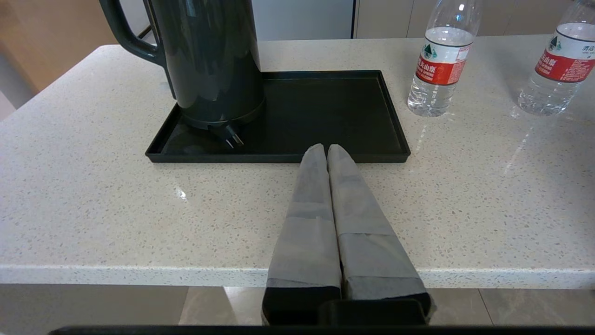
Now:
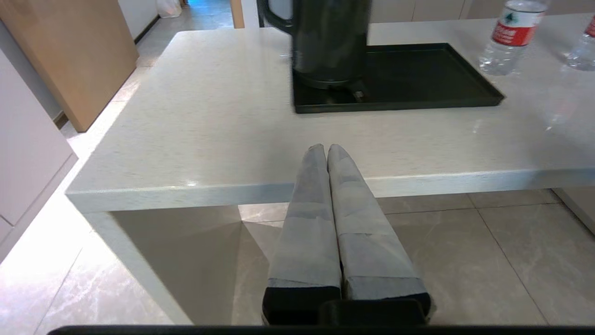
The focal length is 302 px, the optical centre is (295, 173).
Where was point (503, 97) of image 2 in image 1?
[410, 153]
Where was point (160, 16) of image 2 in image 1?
hidden
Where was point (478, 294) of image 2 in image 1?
out of view
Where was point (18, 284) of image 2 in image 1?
out of view
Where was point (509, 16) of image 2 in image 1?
[428, 48]
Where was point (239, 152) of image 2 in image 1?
[55, 216]
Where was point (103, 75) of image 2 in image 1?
hidden
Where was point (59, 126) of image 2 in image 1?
hidden
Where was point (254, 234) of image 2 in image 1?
hidden
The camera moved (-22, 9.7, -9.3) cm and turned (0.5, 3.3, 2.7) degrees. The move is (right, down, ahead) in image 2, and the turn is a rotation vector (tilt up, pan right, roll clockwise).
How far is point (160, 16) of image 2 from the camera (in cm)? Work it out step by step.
In image 1: hidden, so can't triangulate
Depth by eye ~ 372.6 cm
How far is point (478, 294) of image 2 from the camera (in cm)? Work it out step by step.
In image 1: out of view, so can't triangulate
Depth by eye ~ 111.1 cm
